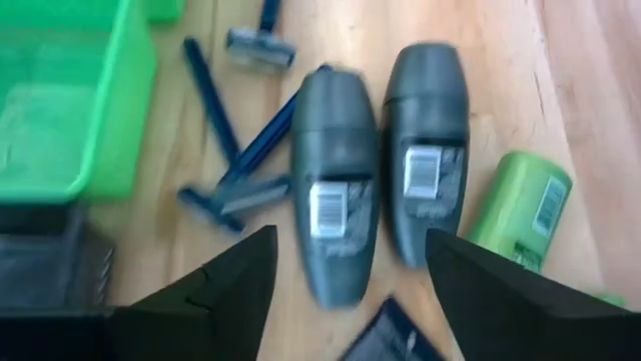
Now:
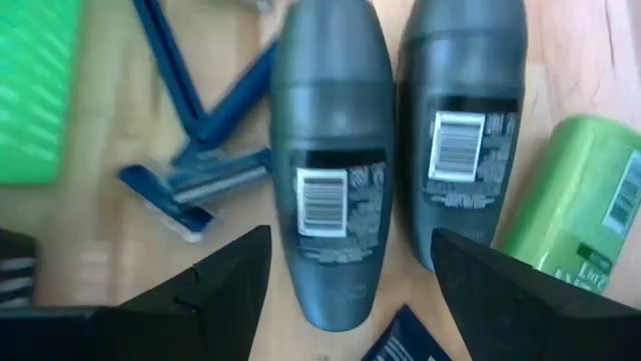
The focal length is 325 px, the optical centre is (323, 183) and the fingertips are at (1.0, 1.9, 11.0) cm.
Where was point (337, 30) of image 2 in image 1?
[338, 94]
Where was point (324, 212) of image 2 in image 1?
[330, 219]
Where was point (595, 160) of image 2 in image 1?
[525, 183]
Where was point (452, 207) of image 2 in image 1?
[421, 217]
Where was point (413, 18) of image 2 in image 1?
[390, 85]
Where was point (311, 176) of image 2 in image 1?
[321, 194]
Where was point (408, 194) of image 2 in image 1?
[390, 208]
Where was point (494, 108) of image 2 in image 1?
[447, 145]
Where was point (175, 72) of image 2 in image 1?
[221, 120]
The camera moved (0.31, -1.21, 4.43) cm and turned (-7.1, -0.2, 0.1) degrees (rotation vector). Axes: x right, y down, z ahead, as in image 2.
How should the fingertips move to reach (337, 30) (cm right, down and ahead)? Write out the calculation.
In image 1: (338, 94)
Lens distortion: small
Corrected for the turn = (338, 94) rotated by (7.1, 0.2, -0.1) degrees = (340, 49)
Parallax in y = 49 - 30 = 19 px
Pixels from centre = 49 - 183 = -134 px
Depth = (focal length · move down - pixels from centre · move ahead) / parallax = (325 · (-1.21) - (-134) · 4.43) / 19 = (-393.25 - (-593.62)) / 19 = 200.37 / 19 = 10.5 cm
Right of the camera = (x - centre x) · depth / focal length = (337 - 323) · 10.5 / 325 = 0.5 cm
Down from the camera = (y - centre y) · depth / focal length = (30 - 183) · 10.5 / 325 = -4.9 cm
From the fingertips = (right, down, depth) - fingertips = (0.5, -4.9, 10.5) - (1.0, 1.9, 11.0) = (-0.5, -6.8, -0.5) cm
If I closed now, would that point be between the fingertips? no
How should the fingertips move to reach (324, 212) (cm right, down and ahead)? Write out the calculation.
In image 1: (330, 219)
Lens distortion: small
Corrected for the turn = (330, 219) rotated by (7.1, 0.2, -0.1) degrees = (331, 179)
Parallax in y = 179 - 212 = -33 px
Pixels from centre = 179 - 183 = -4 px
Depth = (focal length · move down - pixels from centre · move ahead) / parallax = (325 · (-1.21) - (-4) · 4.43) / (-33) = (-393.25 - (-17.72)) / (-33) = -375.53 / (-33) = 11.4 cm
Right of the camera = (x - centre x) · depth / focal length = (324 - 323) · 11.4 / 325 = 0.0 cm
Down from the camera = (y - centre y) · depth / focal length = (212 - 183) · 11.4 / 325 = 1.0 cm
From the fingertips = (right, down, depth) - fingertips = (0.0, 1.0, 11.4) - (1.0, 1.9, 11.0) = (-1.0, -0.9, 0.4) cm
If I closed now, would that point be between the fingertips? maybe
